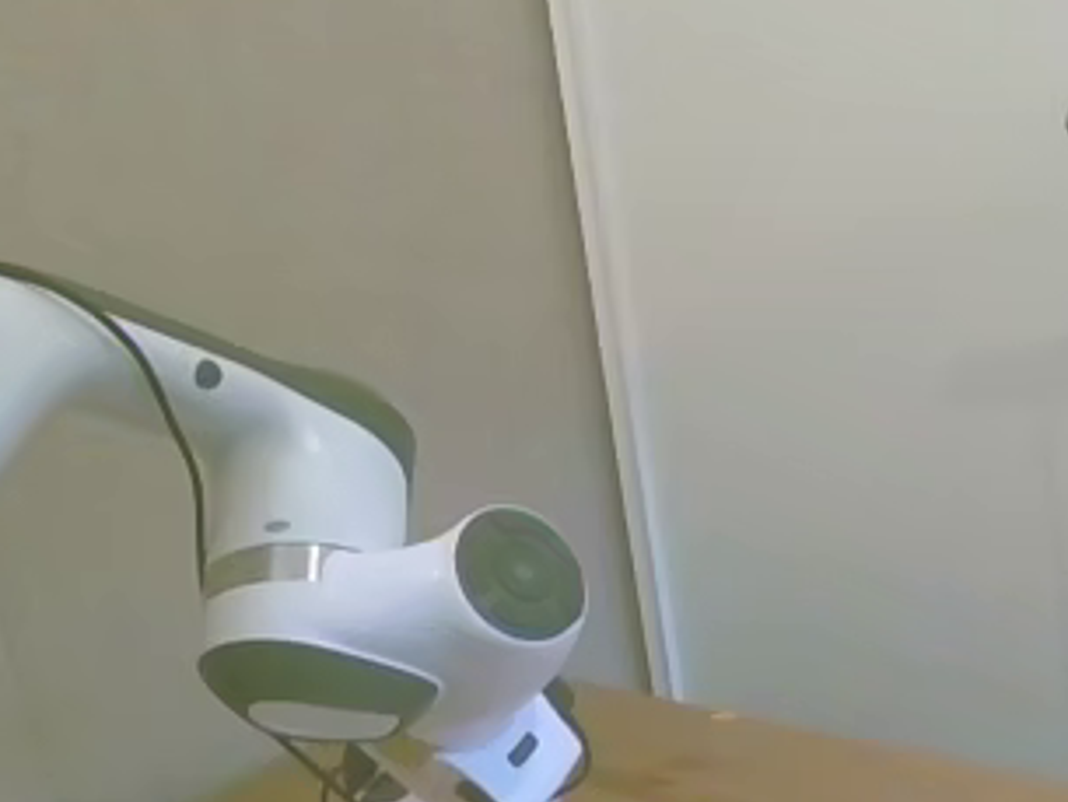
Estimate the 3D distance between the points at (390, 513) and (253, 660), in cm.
10.2
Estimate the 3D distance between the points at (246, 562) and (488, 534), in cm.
11.1
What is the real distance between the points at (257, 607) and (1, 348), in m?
0.161
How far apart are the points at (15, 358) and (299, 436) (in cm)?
15.8
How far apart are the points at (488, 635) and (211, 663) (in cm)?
12.6
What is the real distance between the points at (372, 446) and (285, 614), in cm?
10.4
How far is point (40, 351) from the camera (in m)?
0.536
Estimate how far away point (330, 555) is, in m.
0.640
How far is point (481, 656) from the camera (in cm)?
63.9
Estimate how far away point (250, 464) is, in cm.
66.3
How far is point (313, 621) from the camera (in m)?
0.622
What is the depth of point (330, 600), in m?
0.626
